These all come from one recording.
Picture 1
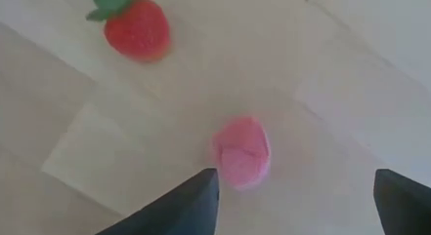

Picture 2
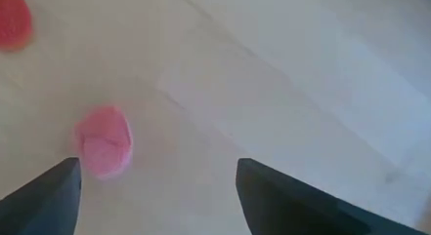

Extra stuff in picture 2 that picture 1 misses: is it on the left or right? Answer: right
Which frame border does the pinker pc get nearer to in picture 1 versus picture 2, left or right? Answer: right
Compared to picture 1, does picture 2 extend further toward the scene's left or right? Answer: right
